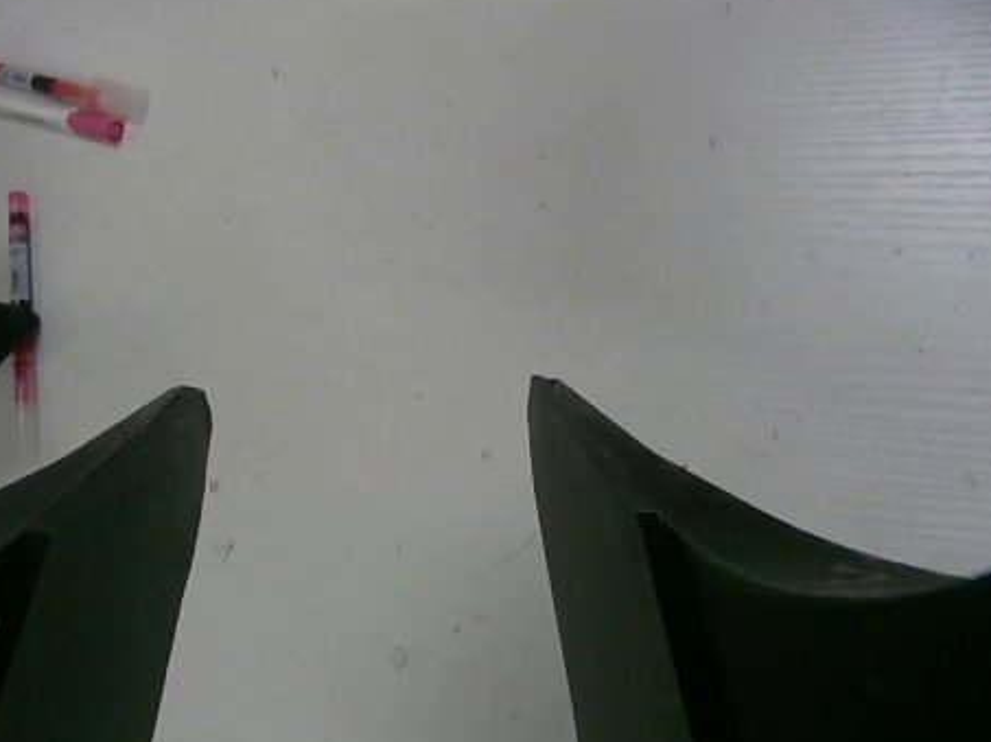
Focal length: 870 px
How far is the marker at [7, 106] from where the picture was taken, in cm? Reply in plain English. Somewhere near 46.6 cm.
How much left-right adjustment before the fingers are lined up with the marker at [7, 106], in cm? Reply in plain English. Something like 20.5 cm left.
